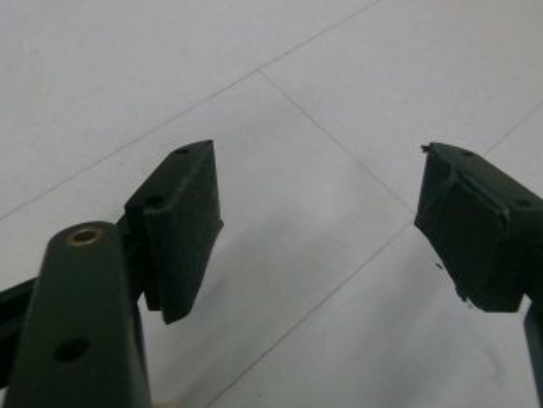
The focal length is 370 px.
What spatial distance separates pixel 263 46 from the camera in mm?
172

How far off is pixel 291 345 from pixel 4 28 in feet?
0.636

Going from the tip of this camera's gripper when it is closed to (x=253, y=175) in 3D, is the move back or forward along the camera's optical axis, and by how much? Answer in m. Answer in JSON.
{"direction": "forward", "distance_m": 0.033}

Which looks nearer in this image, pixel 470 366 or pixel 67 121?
pixel 470 366

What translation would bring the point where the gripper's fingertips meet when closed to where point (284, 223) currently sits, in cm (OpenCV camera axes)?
(-0.7, 1.2, 2.4)

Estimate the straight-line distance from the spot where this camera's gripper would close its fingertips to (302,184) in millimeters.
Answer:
31

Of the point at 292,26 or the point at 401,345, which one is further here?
the point at 292,26

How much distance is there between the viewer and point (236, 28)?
6.99 inches

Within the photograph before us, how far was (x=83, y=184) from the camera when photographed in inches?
5.54

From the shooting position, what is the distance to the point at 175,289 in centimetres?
8.4

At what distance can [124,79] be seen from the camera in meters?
0.164

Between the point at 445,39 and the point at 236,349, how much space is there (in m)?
0.165

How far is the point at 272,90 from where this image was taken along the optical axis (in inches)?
6.27

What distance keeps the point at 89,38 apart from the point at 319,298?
158mm

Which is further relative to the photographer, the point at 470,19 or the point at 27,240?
the point at 470,19

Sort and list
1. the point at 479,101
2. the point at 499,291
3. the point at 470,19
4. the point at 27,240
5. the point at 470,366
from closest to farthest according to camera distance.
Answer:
the point at 499,291
the point at 470,366
the point at 27,240
the point at 479,101
the point at 470,19

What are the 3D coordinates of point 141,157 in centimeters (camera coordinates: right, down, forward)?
(-5.0, -1.8, 14.6)

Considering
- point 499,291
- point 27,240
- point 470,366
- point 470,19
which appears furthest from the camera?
point 470,19

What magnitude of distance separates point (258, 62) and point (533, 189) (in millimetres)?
125

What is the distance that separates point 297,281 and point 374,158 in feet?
0.188

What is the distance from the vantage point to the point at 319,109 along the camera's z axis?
0.154 metres

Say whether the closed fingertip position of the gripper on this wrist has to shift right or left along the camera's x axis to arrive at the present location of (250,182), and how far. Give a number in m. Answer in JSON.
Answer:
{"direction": "left", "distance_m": 0.019}

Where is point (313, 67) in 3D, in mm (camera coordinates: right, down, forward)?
(19, -62, 165)

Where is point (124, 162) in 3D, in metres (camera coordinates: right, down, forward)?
(-0.056, -0.016, 0.145)

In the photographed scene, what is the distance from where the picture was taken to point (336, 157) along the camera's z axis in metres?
0.143

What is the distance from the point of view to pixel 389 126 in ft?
0.489

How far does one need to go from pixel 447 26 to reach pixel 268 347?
0.169 m
